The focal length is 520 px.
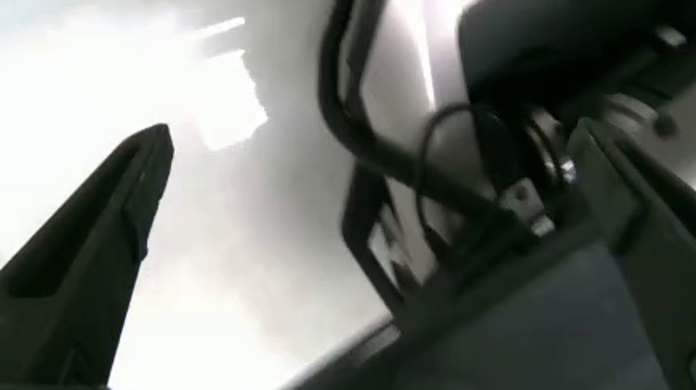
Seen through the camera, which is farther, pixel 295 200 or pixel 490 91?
pixel 295 200

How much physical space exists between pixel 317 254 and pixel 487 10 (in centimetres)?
40.5

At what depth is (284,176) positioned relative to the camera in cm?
66.7

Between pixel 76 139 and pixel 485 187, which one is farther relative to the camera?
pixel 76 139

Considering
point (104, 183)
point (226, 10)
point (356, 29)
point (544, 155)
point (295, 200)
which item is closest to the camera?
point (104, 183)

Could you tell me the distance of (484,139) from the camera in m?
0.455

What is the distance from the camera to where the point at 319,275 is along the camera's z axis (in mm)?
727

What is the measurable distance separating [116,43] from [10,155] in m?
0.188

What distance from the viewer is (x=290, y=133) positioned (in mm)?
650

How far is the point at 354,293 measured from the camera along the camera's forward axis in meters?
0.755

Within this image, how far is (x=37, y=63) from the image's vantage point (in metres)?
0.562

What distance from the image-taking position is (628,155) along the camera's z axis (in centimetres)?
10.8

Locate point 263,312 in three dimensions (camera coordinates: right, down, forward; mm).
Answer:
(-117, 162, 732)

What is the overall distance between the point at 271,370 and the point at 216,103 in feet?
1.304

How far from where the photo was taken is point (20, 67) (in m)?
0.561

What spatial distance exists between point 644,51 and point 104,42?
54.6cm

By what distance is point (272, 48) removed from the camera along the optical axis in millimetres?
603

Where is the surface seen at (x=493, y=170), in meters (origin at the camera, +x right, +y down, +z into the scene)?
(0.128, -0.022, 0.468)

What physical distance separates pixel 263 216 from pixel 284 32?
0.763 ft

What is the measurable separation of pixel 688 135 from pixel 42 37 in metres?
0.590

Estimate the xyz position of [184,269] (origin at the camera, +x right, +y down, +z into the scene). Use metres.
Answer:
(-0.213, 0.097, 0.689)

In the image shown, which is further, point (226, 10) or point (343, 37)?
point (226, 10)

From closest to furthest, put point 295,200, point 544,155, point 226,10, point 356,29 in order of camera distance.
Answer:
point 356,29 < point 544,155 < point 226,10 < point 295,200
